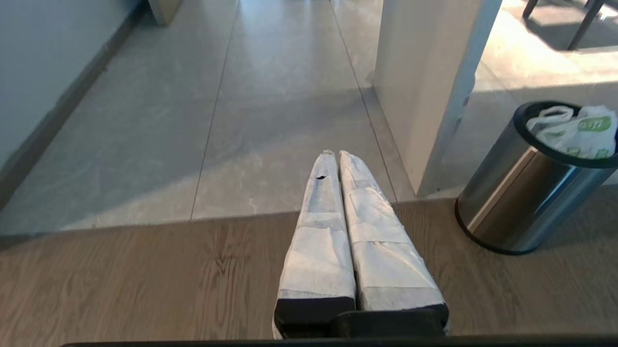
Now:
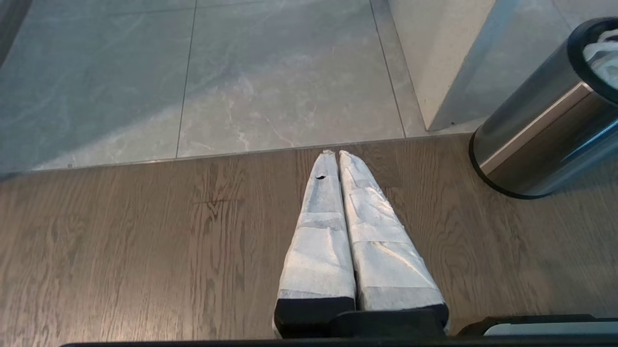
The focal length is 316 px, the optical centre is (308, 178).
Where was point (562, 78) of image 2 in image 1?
[515, 145]
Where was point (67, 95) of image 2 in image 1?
[100, 166]
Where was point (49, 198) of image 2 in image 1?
[70, 254]
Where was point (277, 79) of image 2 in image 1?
[283, 154]
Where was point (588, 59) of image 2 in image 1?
[530, 129]
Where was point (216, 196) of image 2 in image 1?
[224, 254]
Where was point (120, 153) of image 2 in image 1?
[141, 215]
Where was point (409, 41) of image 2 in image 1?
[395, 123]
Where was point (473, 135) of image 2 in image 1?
[457, 199]
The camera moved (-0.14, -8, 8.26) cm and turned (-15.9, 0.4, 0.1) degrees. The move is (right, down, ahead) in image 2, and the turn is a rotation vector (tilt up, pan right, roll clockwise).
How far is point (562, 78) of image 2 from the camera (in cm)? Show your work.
In image 1: (515, 145)
Lens distortion: small
With the camera's turn undone = (515, 145) rotated by (15.9, -0.4, -0.1) degrees = (526, 51)
Parallax in x = 526 - 562 = -36 px
Pixels from centre = 526 - 308 = 218 px
Depth = (focal length * move right - pixels from centre * move ahead) / parallax = (316 * (-0.14) - 218 * 8.26) / (-36) = (-44.24 - 1800.68) / (-36) = -1844.92 / (-36) = 51.2 cm
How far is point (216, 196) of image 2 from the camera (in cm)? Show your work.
In image 1: (224, 254)
Lens distortion: small
With the camera's turn undone = (224, 254) rotated by (15.9, -0.4, -0.1) degrees = (224, 165)
Parallax in y = 165 - 196 = -31 px
Pixels from centre = 165 - 178 = -13 px
Depth = (focal length * move down - pixels from centre * move ahead) / parallax = (316 * (-8) - (-13) * 8.26) / (-31) = (-2528 - (-107.38)) / (-31) = -2420.62 / (-31) = 78.1 cm
